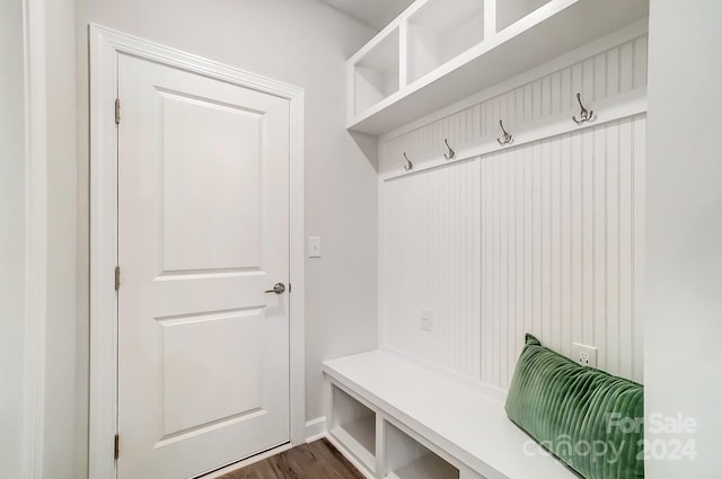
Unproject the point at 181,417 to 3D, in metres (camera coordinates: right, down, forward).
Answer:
(-0.87, 0.87, 1.51)

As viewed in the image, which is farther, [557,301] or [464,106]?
[464,106]

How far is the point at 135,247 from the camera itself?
141 centimetres

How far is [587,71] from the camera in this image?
1221mm

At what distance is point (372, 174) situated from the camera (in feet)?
7.27

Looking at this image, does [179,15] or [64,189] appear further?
[179,15]

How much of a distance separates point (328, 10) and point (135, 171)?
1527mm

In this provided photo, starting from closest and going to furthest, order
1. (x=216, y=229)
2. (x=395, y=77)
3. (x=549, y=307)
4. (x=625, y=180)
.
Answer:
(x=625, y=180), (x=549, y=307), (x=216, y=229), (x=395, y=77)

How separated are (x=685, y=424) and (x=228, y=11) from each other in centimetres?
229

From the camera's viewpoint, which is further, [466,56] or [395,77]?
[395,77]

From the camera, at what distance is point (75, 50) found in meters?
1.26

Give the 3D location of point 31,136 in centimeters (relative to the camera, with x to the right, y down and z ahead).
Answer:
(-95, -30, 90)

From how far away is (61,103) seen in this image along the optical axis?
3.66 feet

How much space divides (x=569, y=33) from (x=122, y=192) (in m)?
1.91

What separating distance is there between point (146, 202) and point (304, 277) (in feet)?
2.91

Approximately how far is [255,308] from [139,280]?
56 cm

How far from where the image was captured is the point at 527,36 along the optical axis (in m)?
1.16

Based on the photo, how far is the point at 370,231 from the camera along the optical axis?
221cm

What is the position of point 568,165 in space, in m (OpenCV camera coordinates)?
(0.86, -0.31, 1.29)

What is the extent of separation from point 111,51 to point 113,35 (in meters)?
0.07

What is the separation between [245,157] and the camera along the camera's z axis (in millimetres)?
1688

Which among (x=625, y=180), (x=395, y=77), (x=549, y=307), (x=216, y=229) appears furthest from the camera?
(x=395, y=77)

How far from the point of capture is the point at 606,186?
1186mm
